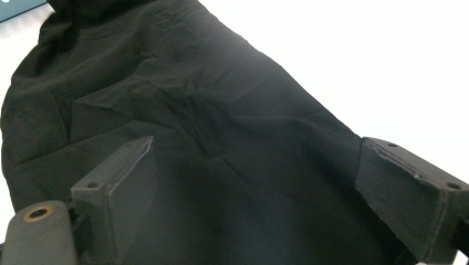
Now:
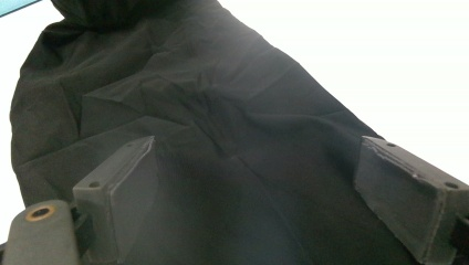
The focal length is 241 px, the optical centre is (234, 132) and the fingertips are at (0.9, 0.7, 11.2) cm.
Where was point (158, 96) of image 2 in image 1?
[146, 101]
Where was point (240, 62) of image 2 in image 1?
[225, 66]
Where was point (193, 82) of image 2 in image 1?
[179, 87]
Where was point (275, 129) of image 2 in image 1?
[258, 130]
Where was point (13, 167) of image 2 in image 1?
[3, 172]
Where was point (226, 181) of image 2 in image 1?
[210, 181]
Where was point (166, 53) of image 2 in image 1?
[154, 59]
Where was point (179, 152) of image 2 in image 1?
[166, 155]
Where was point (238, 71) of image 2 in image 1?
[223, 75]
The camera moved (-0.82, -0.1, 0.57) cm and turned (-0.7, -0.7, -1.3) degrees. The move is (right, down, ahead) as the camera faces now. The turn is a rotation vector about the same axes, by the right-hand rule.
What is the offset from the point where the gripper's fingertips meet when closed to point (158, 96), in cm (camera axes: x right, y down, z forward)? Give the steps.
Match in image 1: (146, 101)
Lens distortion: small
Corrected for the turn = (146, 101) rotated by (0.7, 0.7, 1.3) degrees = (150, 96)
Parallax in x = 150 - 158 = -8 px, too small to triangulate
Depth by eye ≈ 18.0 cm
Right of the camera = (x - centre x) × depth / focal length = (158 - 234) × 18.0 / 241 = -5.7 cm
Down from the camera = (y - centre y) × depth / focal length = (96 - 132) × 18.0 / 241 = -2.7 cm
From the fingertips = (right, down, depth) - fingertips = (-5.7, -2.7, 18.0) - (0.9, 0.7, 11.2) = (-6.6, -3.4, 6.8) cm
Between the fingers? no
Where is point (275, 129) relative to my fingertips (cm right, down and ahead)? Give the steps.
Match in image 1: (258, 130)
Lens distortion: small
Corrected for the turn = (258, 130) rotated by (0.7, 0.7, 1.3) degrees = (261, 128)
Parallax in x = 261 - 275 = -14 px
Pixels from centre = 261 - 234 = 27 px
Depth = (focal length × move right - pixels from centre × move ahead) / parallax = (241 × (-0.82) - 27 × 0.57) / (-14) = (-197.62 - 15.39) / (-14) = -213.01 / (-14) = 15.2 cm
Right of the camera = (x - centre x) × depth / focal length = (275 - 234) × 15.2 / 241 = 2.6 cm
Down from the camera = (y - centre y) × depth / focal length = (129 - 132) × 15.2 / 241 = -0.2 cm
From the fingertips = (right, down, depth) - fingertips = (2.6, -0.2, 15.2) - (0.9, 0.7, 11.2) = (1.7, -0.9, 4.0) cm
Between the fingers? no
